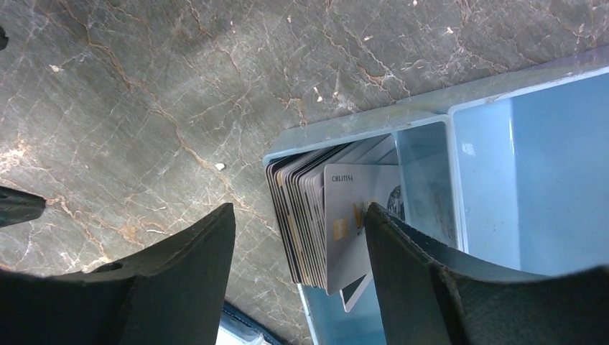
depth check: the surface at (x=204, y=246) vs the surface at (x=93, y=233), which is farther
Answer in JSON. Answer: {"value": "surface at (x=93, y=233)"}
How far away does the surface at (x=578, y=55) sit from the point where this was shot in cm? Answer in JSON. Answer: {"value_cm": 18.5}
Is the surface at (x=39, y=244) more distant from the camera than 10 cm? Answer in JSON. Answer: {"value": true}
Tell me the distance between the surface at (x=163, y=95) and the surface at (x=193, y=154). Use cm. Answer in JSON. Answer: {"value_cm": 3.8}
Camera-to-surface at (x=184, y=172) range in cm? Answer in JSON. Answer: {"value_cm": 19.5}
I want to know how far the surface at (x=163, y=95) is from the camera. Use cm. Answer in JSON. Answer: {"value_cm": 18.2}
